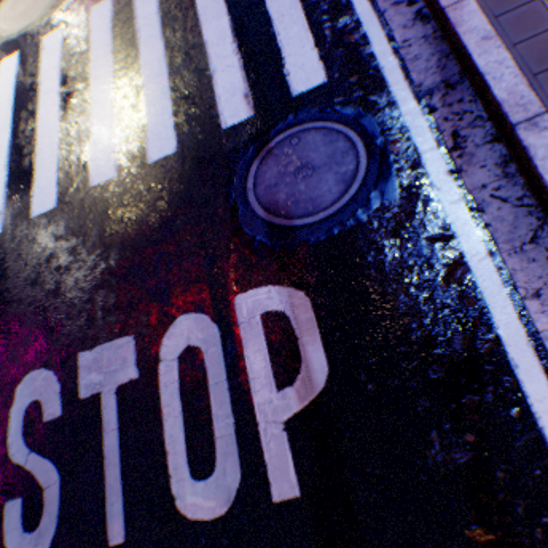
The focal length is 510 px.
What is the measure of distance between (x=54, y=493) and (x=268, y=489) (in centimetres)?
176

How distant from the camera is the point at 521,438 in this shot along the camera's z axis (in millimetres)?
2838

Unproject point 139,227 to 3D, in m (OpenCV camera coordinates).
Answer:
(-1.26, -0.42, 4.77)

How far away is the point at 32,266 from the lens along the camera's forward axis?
200 inches

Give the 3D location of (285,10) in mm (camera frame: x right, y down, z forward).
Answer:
(117, -2666, 5436)

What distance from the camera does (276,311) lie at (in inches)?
150

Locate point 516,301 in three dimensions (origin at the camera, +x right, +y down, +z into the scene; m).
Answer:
(1.52, 0.19, 3.21)

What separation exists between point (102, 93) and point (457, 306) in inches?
186

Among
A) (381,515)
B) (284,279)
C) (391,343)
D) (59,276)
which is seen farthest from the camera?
(59,276)

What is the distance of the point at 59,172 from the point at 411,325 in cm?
420

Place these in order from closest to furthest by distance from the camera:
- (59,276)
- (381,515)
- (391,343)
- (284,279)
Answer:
1. (381,515)
2. (391,343)
3. (284,279)
4. (59,276)

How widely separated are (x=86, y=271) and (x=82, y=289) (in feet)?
0.60

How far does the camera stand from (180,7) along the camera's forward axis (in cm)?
621

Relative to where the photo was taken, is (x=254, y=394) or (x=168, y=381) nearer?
(x=254, y=394)

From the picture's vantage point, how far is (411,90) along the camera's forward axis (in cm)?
433

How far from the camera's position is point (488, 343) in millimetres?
3153

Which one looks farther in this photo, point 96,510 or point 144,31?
point 144,31

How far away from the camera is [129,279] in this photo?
4511mm

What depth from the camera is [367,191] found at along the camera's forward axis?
4016mm

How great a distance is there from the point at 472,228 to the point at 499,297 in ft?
1.79

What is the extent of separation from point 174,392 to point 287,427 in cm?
97

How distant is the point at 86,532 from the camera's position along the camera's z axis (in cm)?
352

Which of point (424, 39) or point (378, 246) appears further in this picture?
point (424, 39)
